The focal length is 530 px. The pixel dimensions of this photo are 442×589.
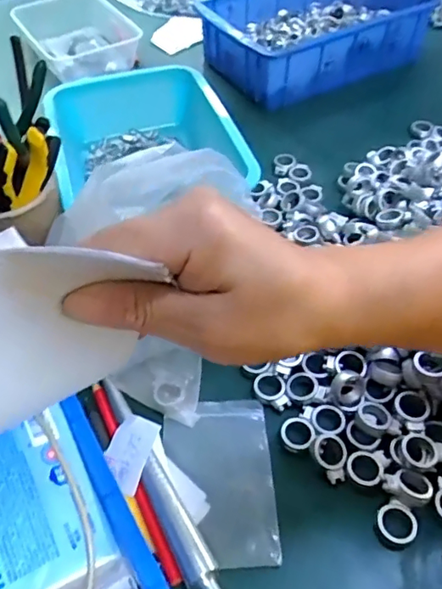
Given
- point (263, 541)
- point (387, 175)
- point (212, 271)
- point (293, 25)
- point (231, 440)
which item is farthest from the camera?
point (293, 25)

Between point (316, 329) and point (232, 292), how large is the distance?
4.4 cm

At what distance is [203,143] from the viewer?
2.217ft

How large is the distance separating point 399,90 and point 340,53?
0.295 feet

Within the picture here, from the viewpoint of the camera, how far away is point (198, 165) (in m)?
0.421

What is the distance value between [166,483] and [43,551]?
11.2cm

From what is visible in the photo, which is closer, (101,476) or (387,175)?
(101,476)

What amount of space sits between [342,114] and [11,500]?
583 millimetres

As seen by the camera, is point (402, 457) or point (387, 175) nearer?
point (402, 457)

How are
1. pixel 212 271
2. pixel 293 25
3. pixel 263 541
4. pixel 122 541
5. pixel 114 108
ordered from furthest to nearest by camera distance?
pixel 293 25 → pixel 114 108 → pixel 263 541 → pixel 122 541 → pixel 212 271

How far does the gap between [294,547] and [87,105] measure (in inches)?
21.39

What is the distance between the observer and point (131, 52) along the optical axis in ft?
2.600

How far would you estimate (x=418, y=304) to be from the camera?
23.2cm

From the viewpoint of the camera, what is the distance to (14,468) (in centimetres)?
29.7

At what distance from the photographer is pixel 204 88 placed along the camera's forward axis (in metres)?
0.637

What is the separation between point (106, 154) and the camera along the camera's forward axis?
652 millimetres

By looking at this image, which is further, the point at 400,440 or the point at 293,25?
the point at 293,25

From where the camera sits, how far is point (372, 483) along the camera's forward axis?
1.244 ft

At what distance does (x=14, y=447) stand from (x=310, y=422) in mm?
218

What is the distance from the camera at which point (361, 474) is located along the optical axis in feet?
1.262

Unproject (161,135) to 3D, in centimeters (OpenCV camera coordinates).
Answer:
(-7.7, -20.6, 67.7)

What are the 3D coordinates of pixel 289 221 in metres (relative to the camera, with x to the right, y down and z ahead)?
(0.070, -0.075, 0.545)

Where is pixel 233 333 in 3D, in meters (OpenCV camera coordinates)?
(0.005, 0.015, 0.200)
